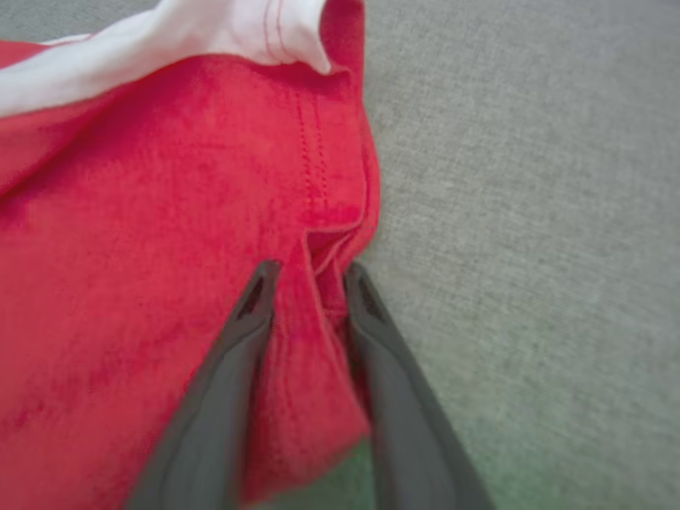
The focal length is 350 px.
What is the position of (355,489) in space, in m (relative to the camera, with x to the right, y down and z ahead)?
(0.003, 0.052, 0.077)

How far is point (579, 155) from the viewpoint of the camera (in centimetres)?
11.6

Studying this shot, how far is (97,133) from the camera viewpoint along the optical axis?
0.102 m

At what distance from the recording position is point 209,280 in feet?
0.307

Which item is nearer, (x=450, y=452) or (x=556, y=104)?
(x=450, y=452)

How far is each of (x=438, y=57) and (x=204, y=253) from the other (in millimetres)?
111

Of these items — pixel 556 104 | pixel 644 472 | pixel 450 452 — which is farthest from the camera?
pixel 556 104

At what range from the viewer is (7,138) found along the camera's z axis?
8.7 centimetres

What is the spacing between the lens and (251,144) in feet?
0.345

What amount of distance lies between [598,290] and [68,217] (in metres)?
0.155

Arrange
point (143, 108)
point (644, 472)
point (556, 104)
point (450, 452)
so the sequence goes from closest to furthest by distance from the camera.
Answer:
point (450, 452), point (644, 472), point (143, 108), point (556, 104)

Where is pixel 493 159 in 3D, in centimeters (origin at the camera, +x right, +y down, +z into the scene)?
(4.8, -3.0, 11.3)

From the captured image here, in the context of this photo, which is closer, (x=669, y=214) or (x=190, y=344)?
(x=190, y=344)

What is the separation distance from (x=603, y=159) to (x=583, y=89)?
3.1 cm

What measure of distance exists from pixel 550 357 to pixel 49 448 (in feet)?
0.413

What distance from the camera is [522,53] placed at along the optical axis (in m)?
0.134

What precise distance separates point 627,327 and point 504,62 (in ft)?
0.324

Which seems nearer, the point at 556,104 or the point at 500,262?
the point at 500,262

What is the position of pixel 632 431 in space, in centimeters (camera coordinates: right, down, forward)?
(7.0, 4.2, 8.6)

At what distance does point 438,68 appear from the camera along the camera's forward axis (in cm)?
12.9

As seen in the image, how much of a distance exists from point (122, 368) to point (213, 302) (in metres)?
0.028

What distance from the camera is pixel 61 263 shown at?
9.4 centimetres

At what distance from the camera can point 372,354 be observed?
0.072 m
